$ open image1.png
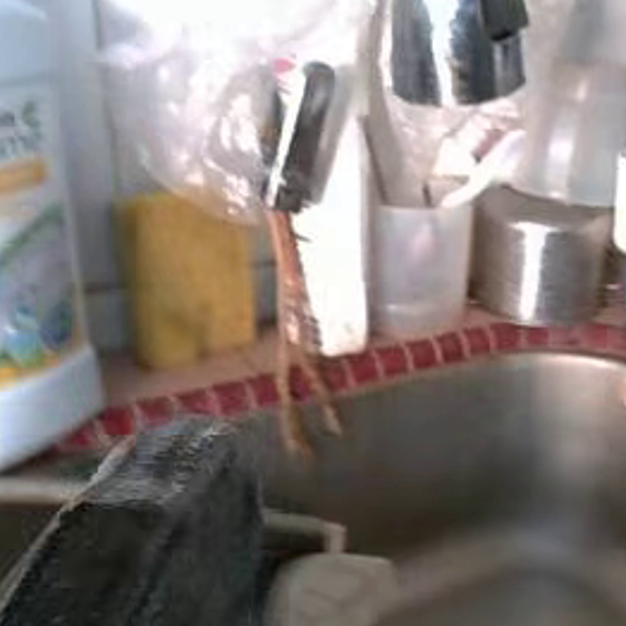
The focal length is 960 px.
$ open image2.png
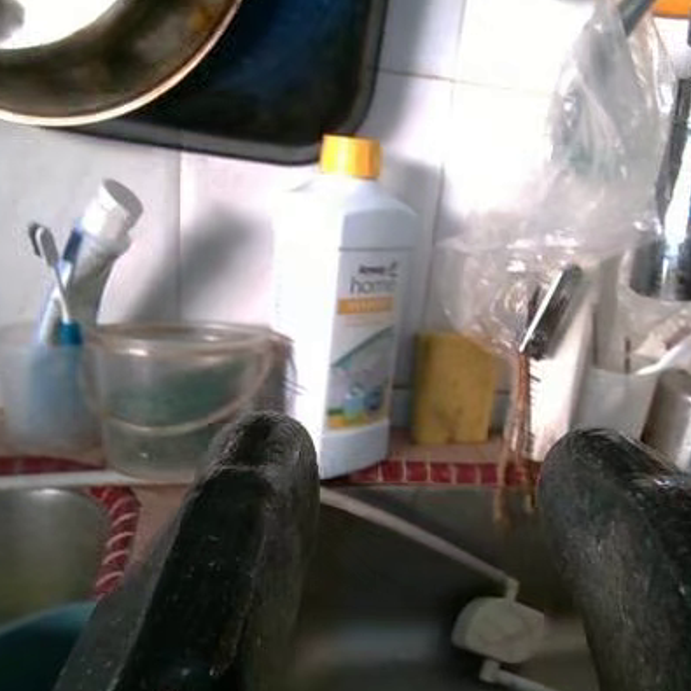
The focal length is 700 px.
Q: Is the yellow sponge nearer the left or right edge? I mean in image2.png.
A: right
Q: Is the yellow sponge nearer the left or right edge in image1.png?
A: left
